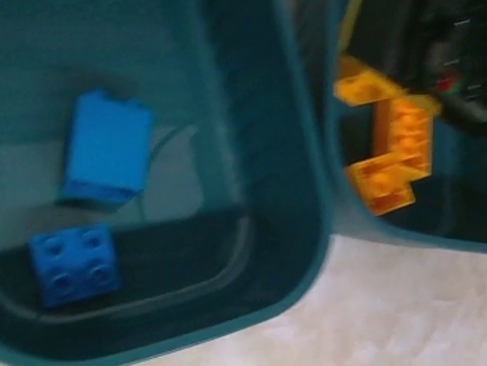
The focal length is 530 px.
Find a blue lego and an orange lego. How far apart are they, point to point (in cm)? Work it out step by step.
Blue lego: at (74, 265), depth ≈ 23.2 cm
Orange lego: at (381, 183), depth ≈ 30.6 cm
Gap in the image plane ≈ 15.0 cm
Depth gap = 30.6 − 23.2 = 7.4 cm
Straight-line distance = √(gap in the image plane² + depth gap²) = √(15.0² + 7.4²) = 16.7 cm
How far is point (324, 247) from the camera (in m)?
0.249
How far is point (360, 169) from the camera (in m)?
0.304
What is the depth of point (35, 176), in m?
0.247
